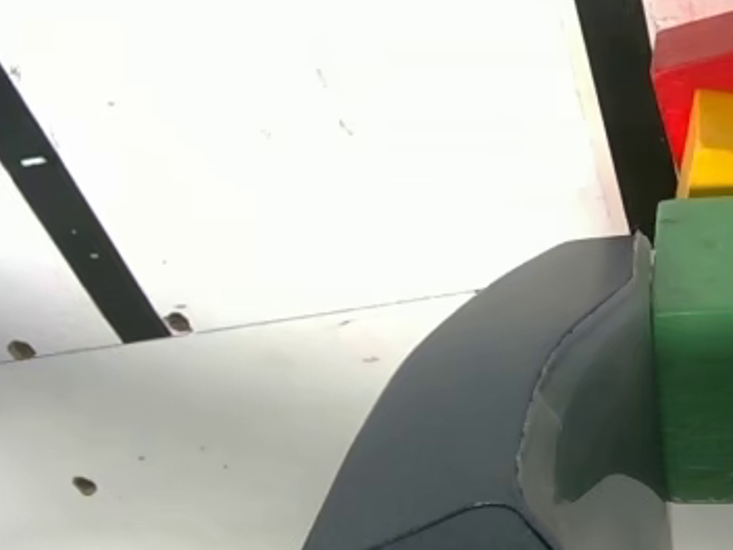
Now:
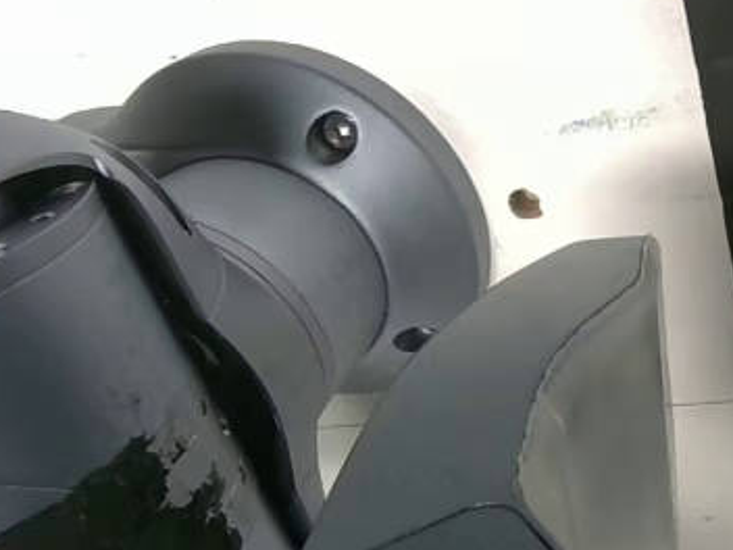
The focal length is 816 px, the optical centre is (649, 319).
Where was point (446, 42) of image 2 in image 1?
out of view
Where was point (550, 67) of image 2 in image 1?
out of view
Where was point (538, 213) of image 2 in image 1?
out of view
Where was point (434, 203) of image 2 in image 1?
out of view
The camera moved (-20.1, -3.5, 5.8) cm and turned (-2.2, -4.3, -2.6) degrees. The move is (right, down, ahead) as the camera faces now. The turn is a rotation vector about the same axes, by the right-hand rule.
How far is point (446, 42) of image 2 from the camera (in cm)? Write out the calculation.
Match in image 1: out of view, so can't triangulate
Depth ≈ 19.6 cm
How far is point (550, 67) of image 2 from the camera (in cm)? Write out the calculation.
Match in image 1: out of view, so can't triangulate
Depth ≈ 19.6 cm
